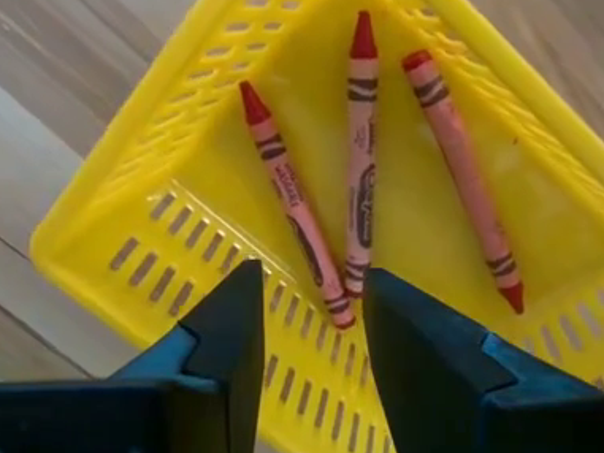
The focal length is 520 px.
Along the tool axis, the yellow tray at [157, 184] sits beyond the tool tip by 0.06 m.
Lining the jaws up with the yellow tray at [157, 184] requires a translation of 0.05 m to the left and 0.00 m up.
